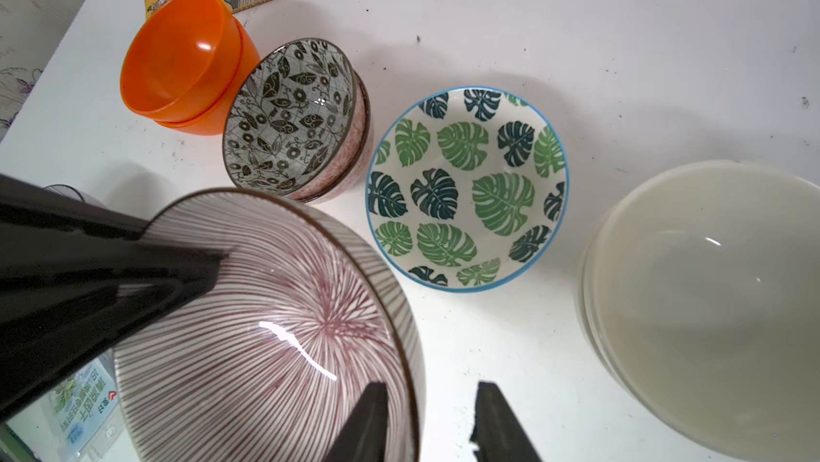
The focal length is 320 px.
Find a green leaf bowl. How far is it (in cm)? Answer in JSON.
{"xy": [468, 175], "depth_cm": 24.4}
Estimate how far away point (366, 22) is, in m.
0.330
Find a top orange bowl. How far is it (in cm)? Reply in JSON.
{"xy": [182, 56], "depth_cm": 31.0}
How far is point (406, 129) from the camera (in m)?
0.220
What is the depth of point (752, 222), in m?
0.161
